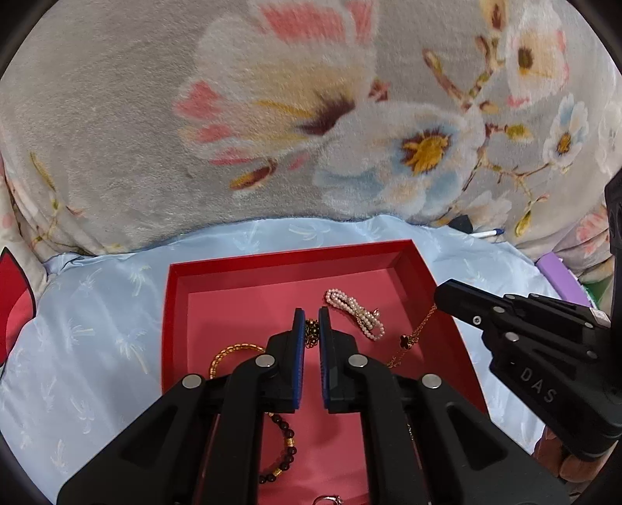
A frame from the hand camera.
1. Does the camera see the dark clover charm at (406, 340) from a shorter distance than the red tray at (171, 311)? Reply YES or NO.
NO
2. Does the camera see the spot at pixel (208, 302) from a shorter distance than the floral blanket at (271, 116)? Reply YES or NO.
NO
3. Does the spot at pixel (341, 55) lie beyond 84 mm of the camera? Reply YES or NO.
YES
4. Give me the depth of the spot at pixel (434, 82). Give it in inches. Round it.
6
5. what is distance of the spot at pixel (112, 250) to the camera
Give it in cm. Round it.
27
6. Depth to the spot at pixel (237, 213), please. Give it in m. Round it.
0.28
